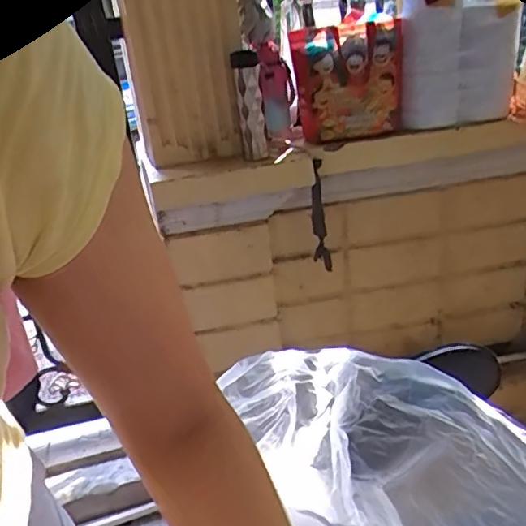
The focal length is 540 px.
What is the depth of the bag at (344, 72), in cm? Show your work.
Endpoints: (344, 24), (344, 141)
Physical span ~ 29.4 cm
Apparent span = 141 - 24 = 117 px
Distance from the camera = focal length * physical span / apparent span = 540 * 29.4 / 117 = 135.7 cm
